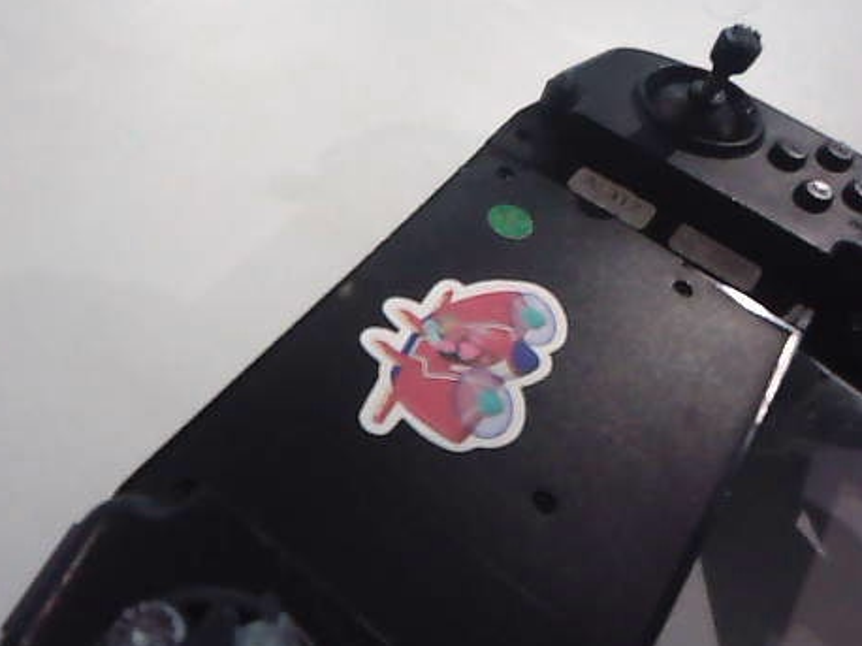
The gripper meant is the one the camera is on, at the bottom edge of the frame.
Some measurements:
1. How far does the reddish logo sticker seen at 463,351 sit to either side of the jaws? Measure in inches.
right: 1.4
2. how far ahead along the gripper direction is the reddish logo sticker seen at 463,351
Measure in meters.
0.075
